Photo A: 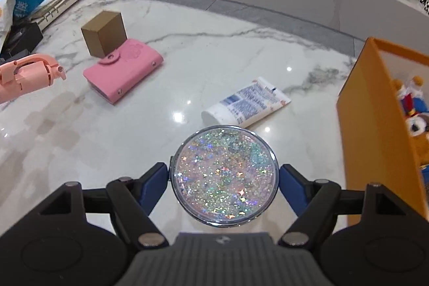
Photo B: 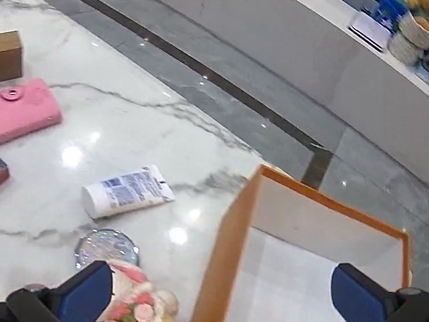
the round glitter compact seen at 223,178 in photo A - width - 60 millimetres
